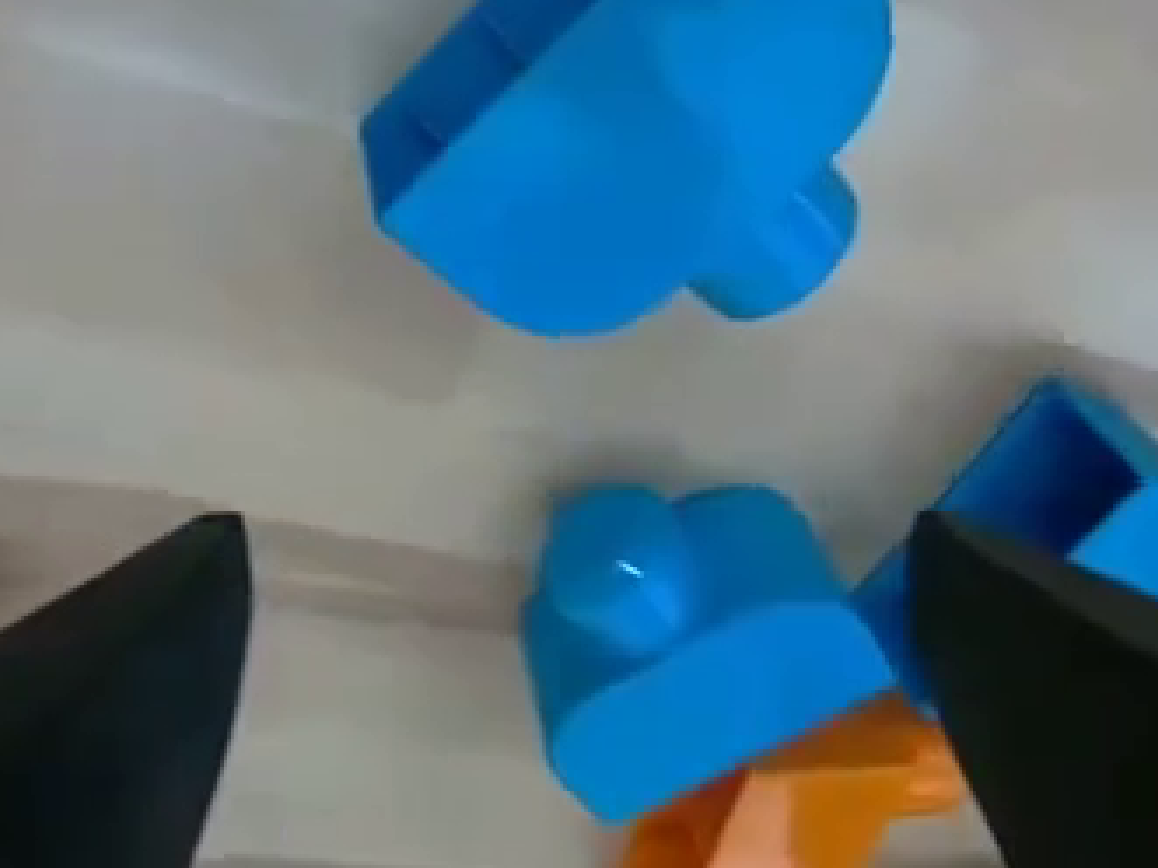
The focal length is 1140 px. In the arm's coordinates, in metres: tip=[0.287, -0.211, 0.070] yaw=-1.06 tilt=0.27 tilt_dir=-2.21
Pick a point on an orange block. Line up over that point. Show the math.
Orange block: at (739, 859)
Going straight down, the gripper lands at: (538, 304)
Error right in the picture ~ 0.046 m
Error up in the picture ~ -0.141 m
Picture right, in the arm's axes = (cos(yaw), sin(yaw)) = (cos(-1.06), sin(-1.06)) = (0.489, -0.872)
Picture up, in the arm's axes = (-sin(yaw), cos(yaw)) = (0.872, 0.489)
Move = error right * picture right + error up * picture up = 0.046 * (0.489, -0.872) + (-0.141) * (0.872, 0.489) = (-0.100, -0.109) m
Target = tip + move = (0.287, -0.211) + (-0.100, -0.109) = (0.187, -0.320) m
Length of the move = sqrt((-0.100)**2 + (-0.109)**2) = 0.148 m
Already lined up (within 0.02 m)? 0.148 >= 0.02, so no
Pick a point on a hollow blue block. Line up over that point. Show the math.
Hollow blue block: at (1068, 484)
Going straight down, the gripper lands at: (538, 304)
Error right in the picture ~ 0.102 m
Error up in the picture ~ -0.057 m
Picture right, in the arm's axes = (cos(yaw), sin(yaw)) = (cos(-1.06), sin(-1.06)) = (0.489, -0.872)
Picture up, in the arm's axes = (-sin(yaw), cos(yaw)) = (0.872, 0.489)
Move = error right * picture right + error up * picture up = 0.102 * (0.489, -0.872) + (-0.057) * (0.872, 0.489) = (0.000, -0.117) m
Target = tip + move = (0.287, -0.211) + (0.000, -0.117) = (0.287, -0.328) m
Length of the move = sqrt(0.000**2 + (-0.117)**2) = 0.117 m
Already lined up (within 0.02 m)? 0.117 >= 0.02, so no
